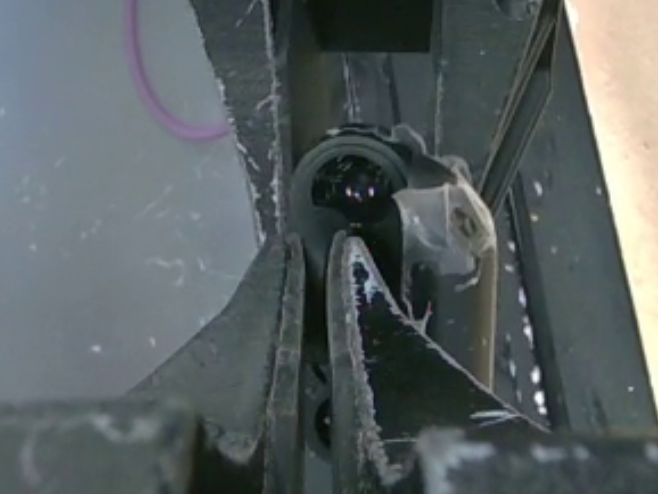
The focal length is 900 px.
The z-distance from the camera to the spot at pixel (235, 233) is 423 mm.
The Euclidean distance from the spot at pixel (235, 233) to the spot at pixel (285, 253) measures 293 mm.
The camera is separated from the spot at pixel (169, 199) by 442 mm.
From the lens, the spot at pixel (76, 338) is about 454 mm away.
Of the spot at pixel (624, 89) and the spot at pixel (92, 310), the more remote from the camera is the spot at pixel (92, 310).
